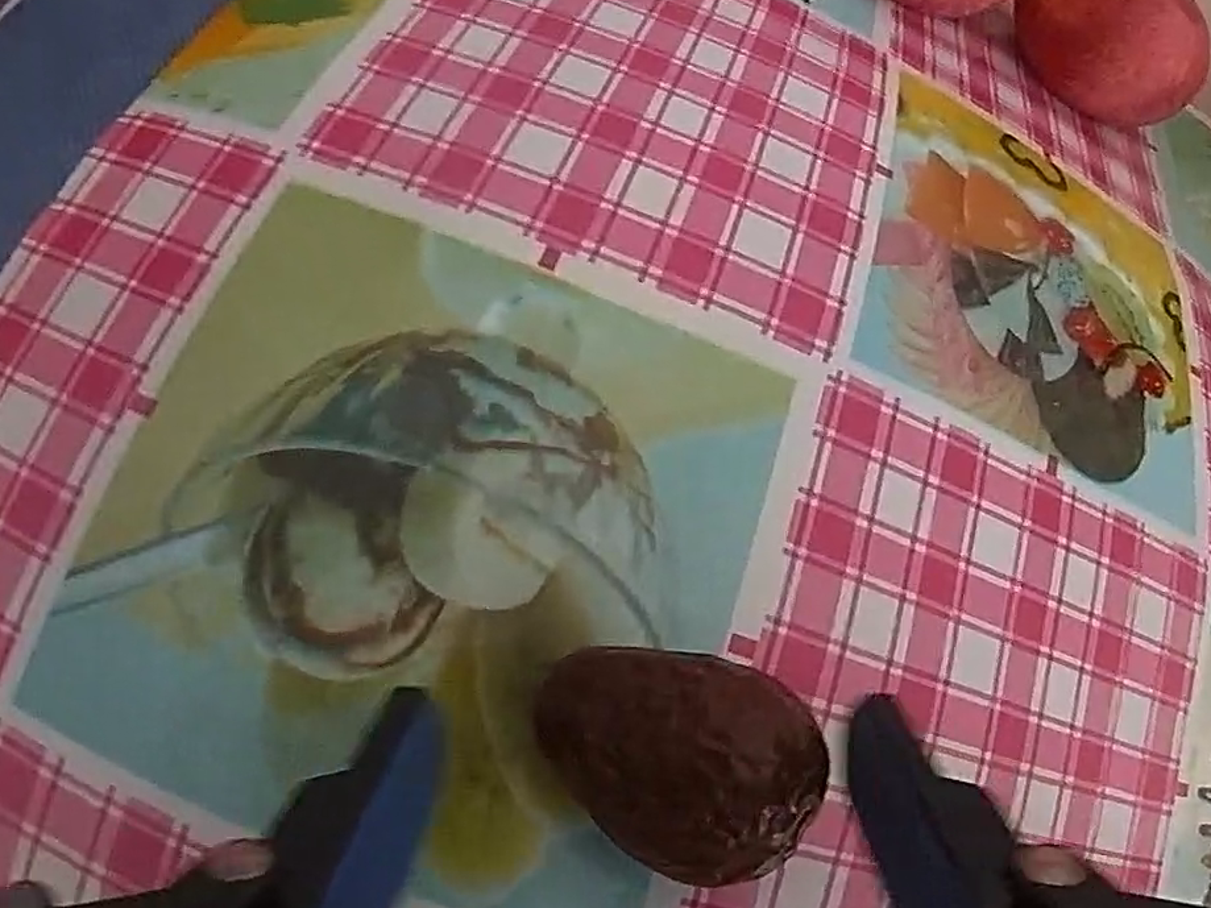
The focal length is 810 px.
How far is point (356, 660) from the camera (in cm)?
12.4
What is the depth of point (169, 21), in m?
0.155
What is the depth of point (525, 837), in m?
0.121
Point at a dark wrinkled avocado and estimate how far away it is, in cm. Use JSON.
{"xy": [691, 759], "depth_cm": 10.7}
